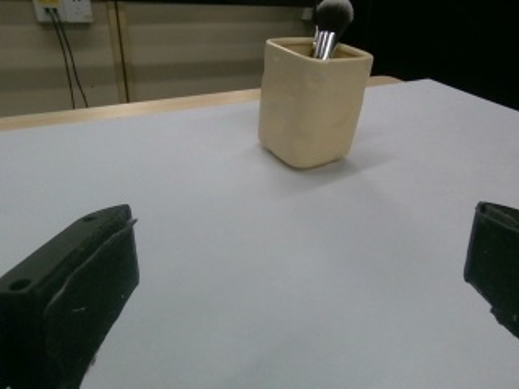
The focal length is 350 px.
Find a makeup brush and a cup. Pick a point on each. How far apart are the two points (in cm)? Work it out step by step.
Makeup brush: at (333, 20), depth ≈ 33.8 cm
Cup: at (312, 88), depth ≈ 29.8 cm
Difference in the image plane ≈ 8.2 cm
Depth difference = 33.8 − 29.8 = 4.0 cm
Straight-line distance = √(difference in the image plane² + depth difference²) = √(8.2² + 4.0²) = 9.1 cm
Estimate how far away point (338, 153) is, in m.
0.359
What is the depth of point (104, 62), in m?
1.326
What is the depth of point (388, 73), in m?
1.420
